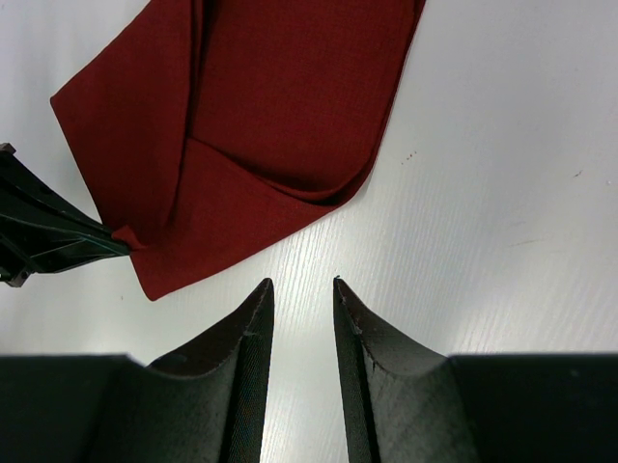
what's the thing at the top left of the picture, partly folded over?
a folded piece of cloth
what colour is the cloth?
dark red
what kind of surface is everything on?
it's a plain, smooth white surface, like a tabletop, with a few small marks on it.
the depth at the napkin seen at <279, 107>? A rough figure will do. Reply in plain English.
The estimated depth of the napkin seen at <279, 107> from the camera is 12 inches.
